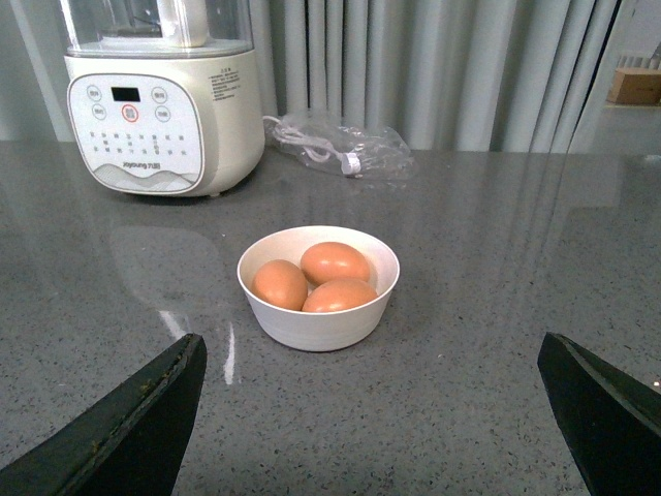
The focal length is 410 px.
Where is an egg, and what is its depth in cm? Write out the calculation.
Position in the image: (279, 283)
Edges: (257, 271), (306, 295)
Apparent span = √((306 − 257)² + (295 − 271)²) = 55 px
True span ≈ 4.1 cm
Depth = focal length × true span / apparent span = 410 × 4.1 / 55 = 30.6 cm
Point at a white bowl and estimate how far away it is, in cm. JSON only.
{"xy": [328, 331], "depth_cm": 26.8}
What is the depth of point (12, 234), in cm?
43.9
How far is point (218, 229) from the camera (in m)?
0.450
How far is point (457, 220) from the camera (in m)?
0.477
